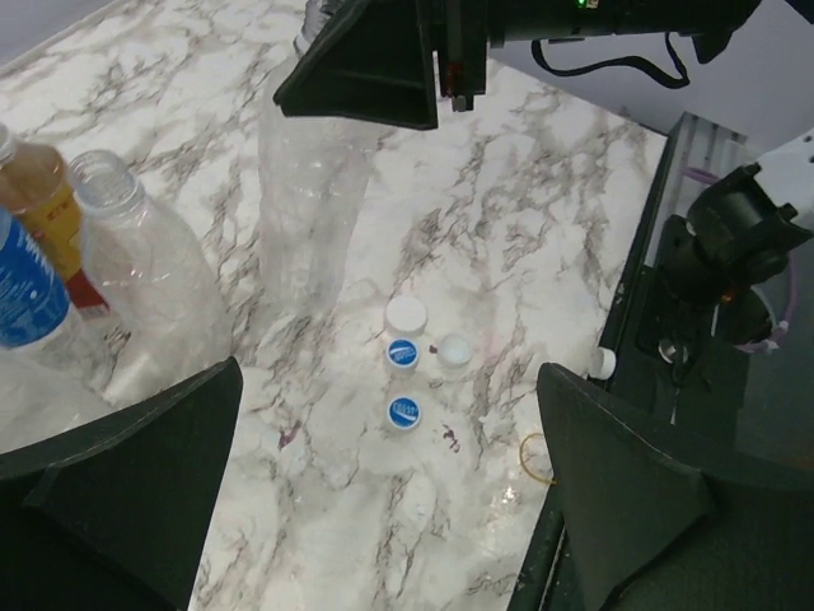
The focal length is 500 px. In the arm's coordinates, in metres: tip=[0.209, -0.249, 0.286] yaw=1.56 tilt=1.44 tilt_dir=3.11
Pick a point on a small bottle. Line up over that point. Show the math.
Small bottle: at (145, 264)
Spot straight below the gripper: (355, 527)
Offset right in the image ≈ -0.131 m
Offset up in the image ≈ 0.112 m
Image right, in the arm's axes = (cos(yaw), sin(yaw)) = (cos(1.56), sin(1.56)) = (0.011, 1.000)
Image up, in the arm's axes = (-sin(yaw), cos(yaw)) = (-1.000, 0.011)
Move = offset right × image right + offset up × image up = -0.131 × (0.011, 1.000) + 0.112 × (-1.000, 0.011) = (-0.113, -0.130) m
New position = tip + move = (0.209, -0.249) + (-0.113, -0.130) = (0.096, -0.379) m
Length of the move = √((-0.113)² + (-0.130)²) = 0.172 m
Lined up before the move (within 0.02 m)? 0.172 ≥ 0.02, so no
